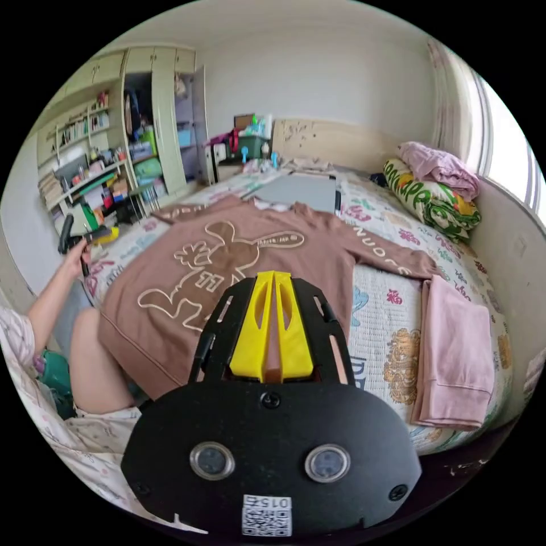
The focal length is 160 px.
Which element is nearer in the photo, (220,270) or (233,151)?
(220,270)

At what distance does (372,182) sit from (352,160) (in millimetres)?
532

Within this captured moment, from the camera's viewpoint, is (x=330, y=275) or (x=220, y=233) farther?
(x=220, y=233)

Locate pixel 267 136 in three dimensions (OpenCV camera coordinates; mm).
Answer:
(-95, -2214, 1948)

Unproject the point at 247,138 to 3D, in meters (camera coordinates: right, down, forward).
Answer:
(-0.396, -2.111, 1.888)

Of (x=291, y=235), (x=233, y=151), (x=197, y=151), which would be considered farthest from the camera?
(x=197, y=151)

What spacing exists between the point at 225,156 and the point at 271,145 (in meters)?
0.77

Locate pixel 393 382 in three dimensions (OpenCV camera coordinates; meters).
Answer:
(0.272, 0.239, 0.253)

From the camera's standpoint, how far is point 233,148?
80.22 inches

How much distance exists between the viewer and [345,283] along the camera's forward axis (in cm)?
42.8

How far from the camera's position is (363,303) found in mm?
411

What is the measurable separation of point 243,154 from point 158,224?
6.778 ft

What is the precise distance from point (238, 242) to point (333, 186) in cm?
111.0

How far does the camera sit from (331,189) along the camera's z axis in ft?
3.66

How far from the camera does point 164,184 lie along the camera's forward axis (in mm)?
2331

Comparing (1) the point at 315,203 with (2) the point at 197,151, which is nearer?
(1) the point at 315,203

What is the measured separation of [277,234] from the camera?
0.59 m

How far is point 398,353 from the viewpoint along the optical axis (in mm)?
298

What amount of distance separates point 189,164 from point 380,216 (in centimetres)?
375.6

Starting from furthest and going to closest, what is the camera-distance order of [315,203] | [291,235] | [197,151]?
1. [197,151]
2. [315,203]
3. [291,235]

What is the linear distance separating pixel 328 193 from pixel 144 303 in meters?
1.20

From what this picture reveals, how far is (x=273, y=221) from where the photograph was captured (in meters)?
0.66

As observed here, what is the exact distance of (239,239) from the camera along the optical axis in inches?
22.54
